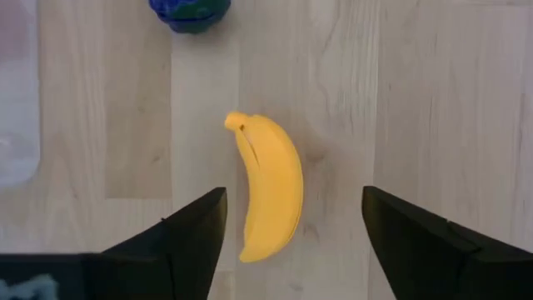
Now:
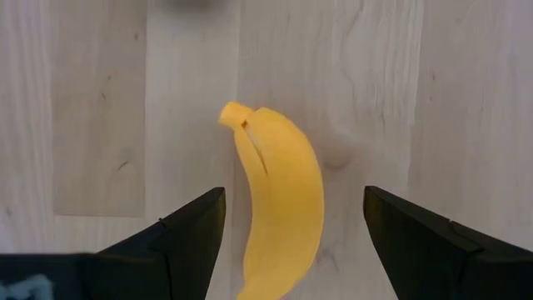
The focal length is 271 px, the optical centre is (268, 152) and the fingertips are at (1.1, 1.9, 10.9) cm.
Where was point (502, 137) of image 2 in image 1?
[449, 135]
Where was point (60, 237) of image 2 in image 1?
[110, 215]
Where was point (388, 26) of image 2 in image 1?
[352, 49]
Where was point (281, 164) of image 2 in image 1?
[268, 159]
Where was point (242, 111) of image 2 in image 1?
[240, 117]
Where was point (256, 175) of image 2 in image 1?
[252, 167]
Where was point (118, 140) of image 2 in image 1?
[152, 141]
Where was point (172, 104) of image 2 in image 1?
[190, 114]
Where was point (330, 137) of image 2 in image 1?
[309, 135]
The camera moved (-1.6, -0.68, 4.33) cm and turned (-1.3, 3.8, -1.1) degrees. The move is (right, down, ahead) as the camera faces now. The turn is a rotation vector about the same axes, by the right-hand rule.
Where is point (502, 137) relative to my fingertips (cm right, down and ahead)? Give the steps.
Same point in image 1: (449, 135)
Lens distortion: small
Without the rotation = (449, 135) rotated by (1.3, -3.8, 1.1) degrees = (425, 133)
Disparity in x = 425 − 502 = -77 px
Pixels from centre = 425 − 268 = 157 px
Depth = (focal length × move right − pixels from centre × move ahead) ÷ disparity = (271 × (-1.6) − 157 × 4.33) ÷ (-77) = (-433.6 − 679.81) ÷ (-77) = -1113.41 ÷ (-77) = 14.5 cm
Right of the camera ≈ 12.7 cm
Down from the camera ≈ -0.8 cm
Offset = (right, down, depth) − fingertips = (12.7, -0.8, 14.5) − (1.1, 1.9, 10.9) = (11.6, -2.7, 3.6) cm
Would the fingertips close on that exact spot? no
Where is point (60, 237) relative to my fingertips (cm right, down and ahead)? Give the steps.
Same point in image 1: (110, 215)
Lens distortion: small
Without the rotation = (110, 215) rotated by (1.3, -3.8, 1.1) degrees = (85, 208)
Disparity in y = 208 − 237 = -29 px
Pixels from centre = 208 − 152 = 56 px
Depth = (focal length × move down − pixels from centre × move ahead) ÷ disparity = (271 × (-0.68) − 56 × 4.33) ÷ (-29) = (-184.28 − 242.48) ÷ (-29) = -426.76 ÷ (-29) = 14.7 cm
Right of the camera = (x − centre x) × depth ÷ focal length = (60 − 268) × 14.7 ÷ 271 = -11.3 cm
Down from the camera = (y − centre y) × depth ÷ focal length = (237 − 152) × 14.7 ÷ 271 = 4.6 cm
Offset = (right, down, depth) − fingertips = (-11.3, 4.6, 14.7) − (1.1, 1.9, 10.9) = (-12.4, 2.7, 3.8) cm
Would the fingertips close on that exact spot? no
